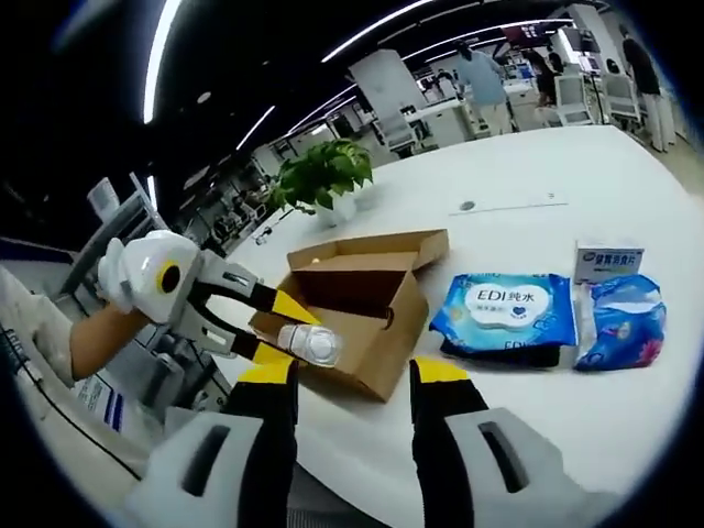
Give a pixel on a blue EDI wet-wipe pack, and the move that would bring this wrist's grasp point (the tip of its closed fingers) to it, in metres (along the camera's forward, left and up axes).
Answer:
(506, 317), offset (0.083, -0.158, -0.008)

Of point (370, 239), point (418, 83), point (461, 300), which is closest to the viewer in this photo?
point (461, 300)

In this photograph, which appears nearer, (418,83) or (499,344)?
(499,344)

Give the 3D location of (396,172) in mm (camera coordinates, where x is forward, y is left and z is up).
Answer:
(973, -194, 393)

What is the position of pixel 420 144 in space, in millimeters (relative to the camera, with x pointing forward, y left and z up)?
(3024, -997, 1705)

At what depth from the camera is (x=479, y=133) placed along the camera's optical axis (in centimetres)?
242.2

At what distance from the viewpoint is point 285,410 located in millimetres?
64

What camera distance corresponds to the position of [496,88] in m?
1.58

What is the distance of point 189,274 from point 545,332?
1.126 feet

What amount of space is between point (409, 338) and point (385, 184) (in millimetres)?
755

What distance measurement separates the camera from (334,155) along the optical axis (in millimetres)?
697

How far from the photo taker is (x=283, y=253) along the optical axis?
910 mm

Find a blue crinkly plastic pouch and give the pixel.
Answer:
(622, 320)

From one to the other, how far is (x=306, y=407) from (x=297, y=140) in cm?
641.5

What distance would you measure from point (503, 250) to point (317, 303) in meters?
0.39

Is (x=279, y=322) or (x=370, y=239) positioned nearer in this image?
(x=279, y=322)

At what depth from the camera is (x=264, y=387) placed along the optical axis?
76 millimetres

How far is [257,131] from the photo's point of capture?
5234 millimetres

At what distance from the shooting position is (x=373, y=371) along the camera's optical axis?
0.24 m

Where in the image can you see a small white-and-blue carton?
(608, 261)
